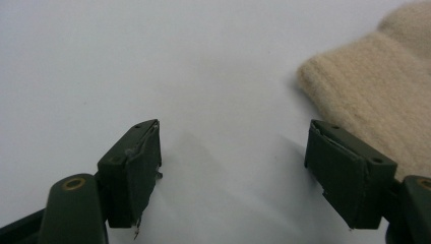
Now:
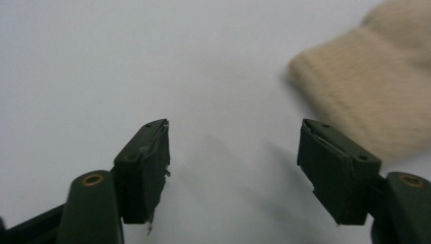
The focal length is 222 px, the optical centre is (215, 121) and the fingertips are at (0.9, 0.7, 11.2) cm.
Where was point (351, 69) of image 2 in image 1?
[368, 78]
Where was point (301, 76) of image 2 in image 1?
[312, 84]
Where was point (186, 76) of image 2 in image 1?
[182, 76]
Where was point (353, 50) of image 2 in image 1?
[370, 57]
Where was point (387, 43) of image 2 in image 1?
[408, 50]
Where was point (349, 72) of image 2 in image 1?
[366, 82]
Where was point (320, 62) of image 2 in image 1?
[334, 69]
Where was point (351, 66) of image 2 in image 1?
[368, 75]
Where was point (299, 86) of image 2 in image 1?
[309, 95]
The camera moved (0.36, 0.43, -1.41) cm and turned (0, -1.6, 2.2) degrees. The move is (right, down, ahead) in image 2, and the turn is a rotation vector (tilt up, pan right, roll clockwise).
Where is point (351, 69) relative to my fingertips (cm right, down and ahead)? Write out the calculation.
Same point in image 1: (368, 78)
Lens distortion: small
With the camera's turn undone = (368, 78) rotated by (0, 1.6, -2.2) degrees = (376, 71)
Parallax in x = 376 − 351 = 25 px
Pixels from centre = 376 − 215 = 161 px
Depth = (focal length × move right − pixels from centre × move ahead) / parallax = (222 × 0.36 − 161 × (-1.41)) / 25 = (79.92 − (-227.01)) / 25 = 306.93 / 25 = 12.3 cm
Right of the camera = (x − centre x) × depth / focal length = (351 − 215) × 12.3 / 222 = 7.5 cm
Down from the camera = (y − centre y) × depth / focal length = (69 − 121) × 12.3 / 222 = -2.9 cm
Offset = (right, down, depth) − fingertips = (7.5, -2.9, 12.3) − (0.9, 0.7, 11.2) = (6.6, -3.6, 1.1) cm
If I closed now, would that point be between the fingertips? no
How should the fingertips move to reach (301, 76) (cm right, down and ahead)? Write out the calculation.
Same point in image 1: (312, 84)
Lens distortion: small
With the camera's turn undone = (312, 84) rotated by (0, 1.6, -2.2) degrees = (318, 80)
Parallax in x = 318 − 301 = 17 px
Pixels from centre = 318 − 215 = 103 px
Depth = (focal length × move right − pixels from centre × move ahead) / parallax = (222 × 0.36 − 103 × (-1.41)) / 17 = (79.92 − (-145.23)) / 17 = 225.15 / 17 = 13.2 cm
Right of the camera = (x − centre x) × depth / focal length = (301 − 215) × 13.2 / 222 = 5.1 cm
Down from the camera = (y − centre y) × depth / focal length = (76 − 121) × 13.2 / 222 = -2.7 cm
Offset = (right, down, depth) − fingertips = (5.1, -2.7, 13.2) − (0.9, 0.7, 11.2) = (4.2, -3.4, 2.0) cm
If I closed now, would that point be between the fingertips? no
